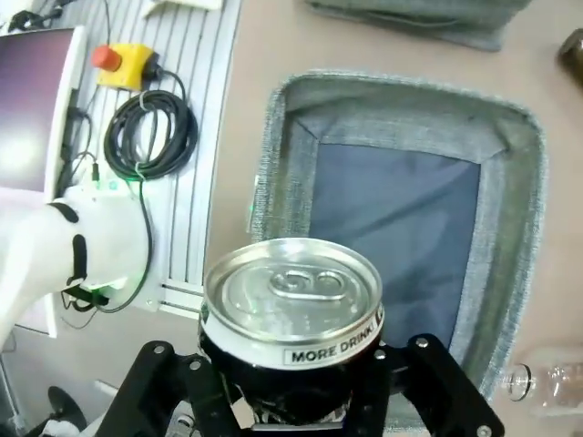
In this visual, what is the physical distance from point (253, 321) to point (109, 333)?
2.018ft

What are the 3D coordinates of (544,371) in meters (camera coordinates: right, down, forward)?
(0.303, 0.176, 0.284)

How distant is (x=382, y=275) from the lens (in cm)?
30.4

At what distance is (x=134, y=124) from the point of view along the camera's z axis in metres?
0.469

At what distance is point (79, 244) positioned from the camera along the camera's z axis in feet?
1.169

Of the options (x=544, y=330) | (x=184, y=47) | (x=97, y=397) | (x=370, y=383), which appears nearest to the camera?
(x=370, y=383)

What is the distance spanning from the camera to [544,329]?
0.282 meters

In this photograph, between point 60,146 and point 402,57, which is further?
point 60,146

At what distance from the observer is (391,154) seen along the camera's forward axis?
0.960ft

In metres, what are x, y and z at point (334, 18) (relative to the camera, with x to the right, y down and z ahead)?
(0.044, -0.215, 0.294)

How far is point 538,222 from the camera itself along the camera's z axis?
0.202 m

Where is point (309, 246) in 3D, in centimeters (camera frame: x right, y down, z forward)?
(0.7, 0.8, 13.1)

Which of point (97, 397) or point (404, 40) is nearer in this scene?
point (404, 40)

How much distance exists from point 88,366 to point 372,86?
2.526 ft

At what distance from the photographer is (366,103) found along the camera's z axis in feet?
0.879

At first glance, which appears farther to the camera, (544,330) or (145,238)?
(145,238)

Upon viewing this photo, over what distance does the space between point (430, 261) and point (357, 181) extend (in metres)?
0.104

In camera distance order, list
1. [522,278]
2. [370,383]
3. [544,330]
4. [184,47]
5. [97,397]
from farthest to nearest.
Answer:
[97,397]
[184,47]
[544,330]
[522,278]
[370,383]

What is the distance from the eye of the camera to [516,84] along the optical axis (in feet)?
0.870

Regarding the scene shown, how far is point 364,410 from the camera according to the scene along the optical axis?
79mm

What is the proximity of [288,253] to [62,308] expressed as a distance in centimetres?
70.1

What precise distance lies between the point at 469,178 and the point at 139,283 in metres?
0.485

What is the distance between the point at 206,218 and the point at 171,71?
25.2 centimetres
